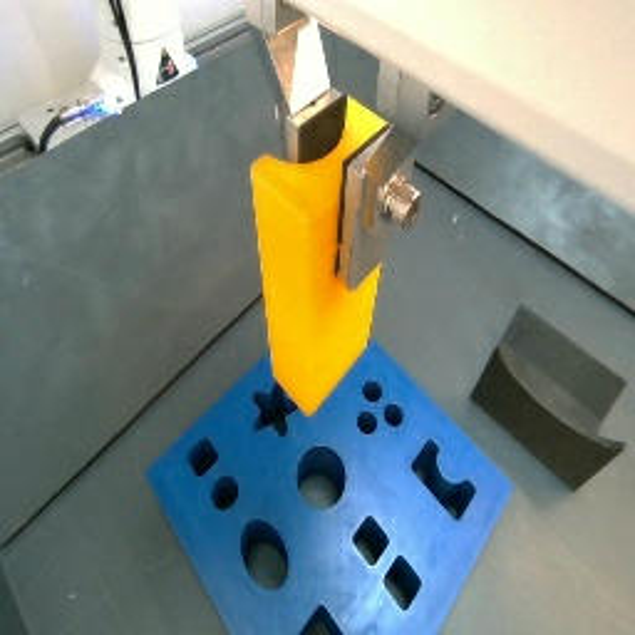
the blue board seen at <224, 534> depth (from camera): 31.3 cm
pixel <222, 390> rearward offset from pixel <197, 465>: 7.3 cm
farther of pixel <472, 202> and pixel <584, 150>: pixel <472, 202>
